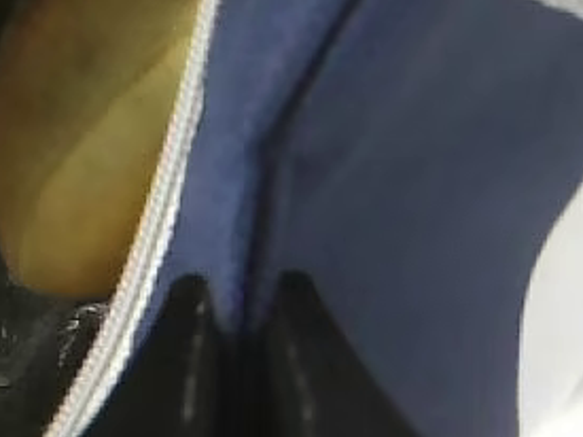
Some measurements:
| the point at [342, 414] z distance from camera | 8.9 centimeters |
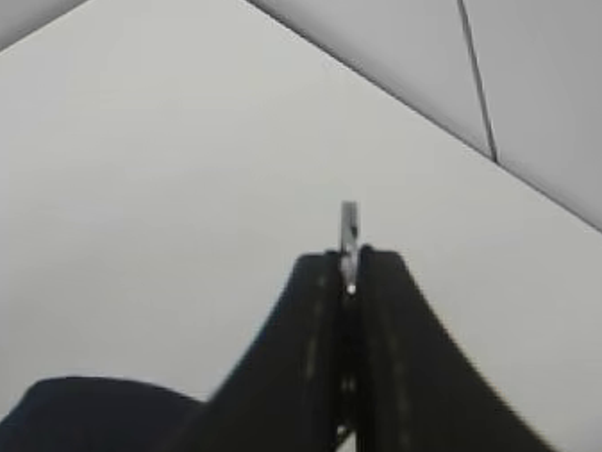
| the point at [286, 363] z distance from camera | 9.0 centimeters |
